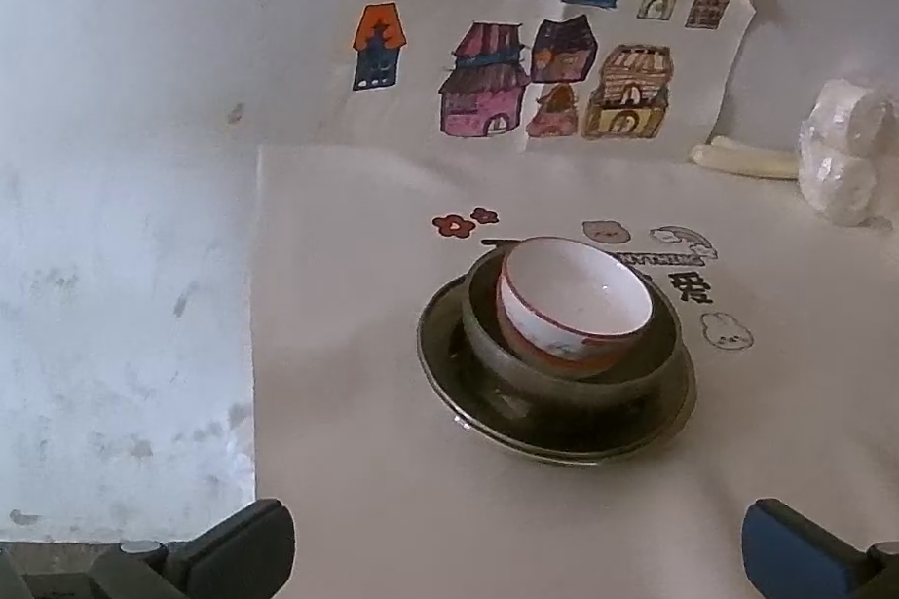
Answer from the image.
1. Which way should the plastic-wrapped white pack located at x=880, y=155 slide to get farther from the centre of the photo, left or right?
right
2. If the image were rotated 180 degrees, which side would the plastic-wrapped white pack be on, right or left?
left
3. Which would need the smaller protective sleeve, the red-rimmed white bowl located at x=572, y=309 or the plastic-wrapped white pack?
the red-rimmed white bowl
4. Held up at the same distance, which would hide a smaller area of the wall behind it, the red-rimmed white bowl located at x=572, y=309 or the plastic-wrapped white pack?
the red-rimmed white bowl
